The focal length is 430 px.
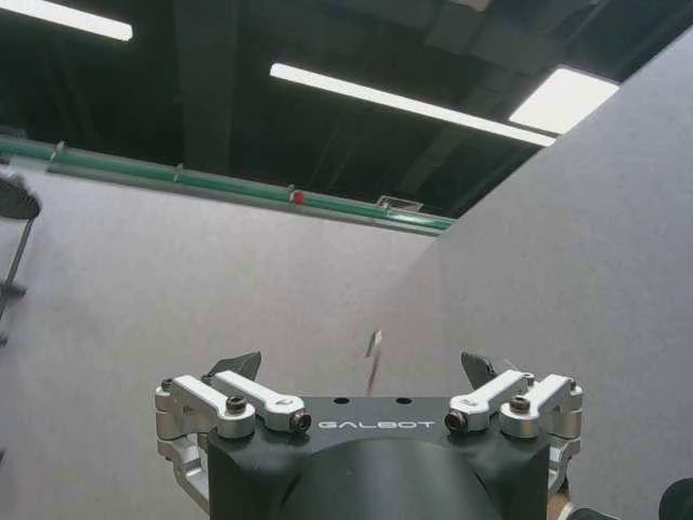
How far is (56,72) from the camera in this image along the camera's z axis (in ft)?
12.287

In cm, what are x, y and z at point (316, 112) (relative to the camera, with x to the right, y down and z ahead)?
(-25.4, -149.9, 423.2)

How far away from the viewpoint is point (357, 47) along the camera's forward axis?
11.522 ft

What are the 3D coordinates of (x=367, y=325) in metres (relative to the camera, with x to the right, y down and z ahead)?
(0.119, 0.298, 1.991)

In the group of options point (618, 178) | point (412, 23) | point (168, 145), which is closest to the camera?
point (618, 178)

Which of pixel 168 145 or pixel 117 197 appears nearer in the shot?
pixel 117 197

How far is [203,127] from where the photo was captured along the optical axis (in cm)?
372.8

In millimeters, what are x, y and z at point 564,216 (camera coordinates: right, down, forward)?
(766, -158, 1451)

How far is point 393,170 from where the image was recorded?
16.584 feet

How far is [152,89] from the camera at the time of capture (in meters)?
3.968

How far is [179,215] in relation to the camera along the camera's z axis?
75.17 inches

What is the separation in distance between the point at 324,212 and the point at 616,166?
9.208 ft

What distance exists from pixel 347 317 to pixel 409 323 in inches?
12.70

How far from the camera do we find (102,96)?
159.54 inches

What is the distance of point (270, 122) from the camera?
4397 millimetres

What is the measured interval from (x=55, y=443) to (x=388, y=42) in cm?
344.0

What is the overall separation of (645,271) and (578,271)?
225mm

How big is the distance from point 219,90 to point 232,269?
2.069 metres

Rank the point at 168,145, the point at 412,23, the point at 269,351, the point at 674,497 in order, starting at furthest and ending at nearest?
the point at 168,145 > the point at 412,23 > the point at 269,351 > the point at 674,497

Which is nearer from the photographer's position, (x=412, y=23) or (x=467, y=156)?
(x=412, y=23)

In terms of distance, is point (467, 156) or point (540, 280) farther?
point (467, 156)

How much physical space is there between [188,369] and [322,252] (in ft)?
2.609

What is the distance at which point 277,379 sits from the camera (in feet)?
5.829
